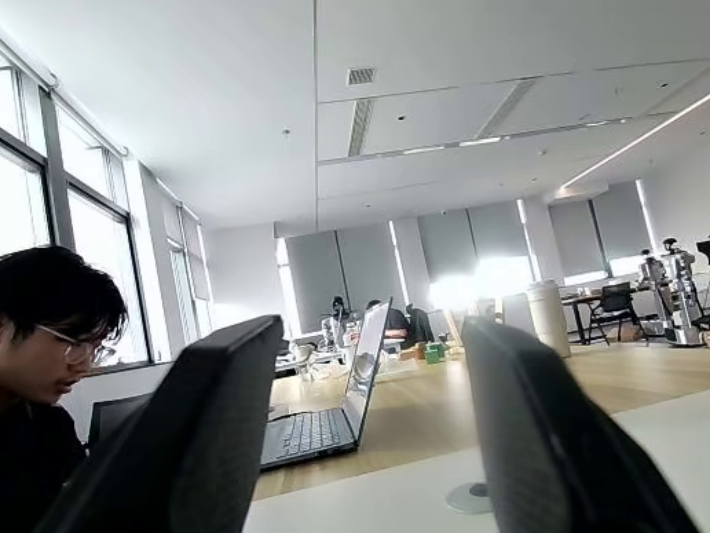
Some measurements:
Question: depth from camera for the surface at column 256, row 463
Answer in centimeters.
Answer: 8.3

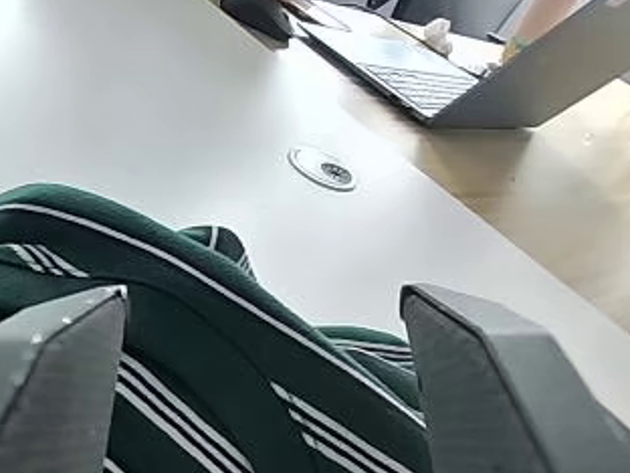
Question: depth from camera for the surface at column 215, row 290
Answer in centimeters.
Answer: 17.3

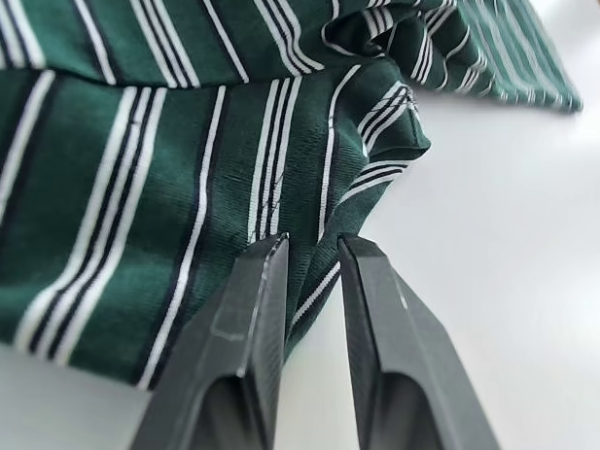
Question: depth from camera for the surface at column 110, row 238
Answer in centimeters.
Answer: 8.5

